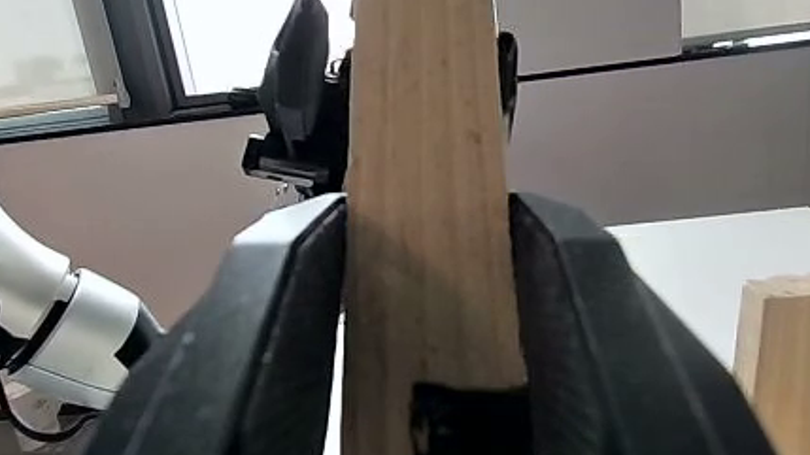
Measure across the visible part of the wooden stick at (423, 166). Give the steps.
Physical size: about 2.9 cm
Opposite edges: (348, 170), (504, 163)
Size in the image = sqrt((504 - 348)^2 + (170 - 163)^2) = 156 px
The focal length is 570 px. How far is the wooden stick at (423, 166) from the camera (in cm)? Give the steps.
Distance from the camera = focal length * physical size / size in the image = 570 * 2.9 / 156 = 10.6 cm
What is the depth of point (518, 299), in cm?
9.6
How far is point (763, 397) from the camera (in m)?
0.229
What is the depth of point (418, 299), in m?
0.097
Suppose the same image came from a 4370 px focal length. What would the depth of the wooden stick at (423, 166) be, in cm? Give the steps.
Distance from the camera = focal length * physical size / size in the image = 4370 * 2.9 / 156 = 81.2 cm
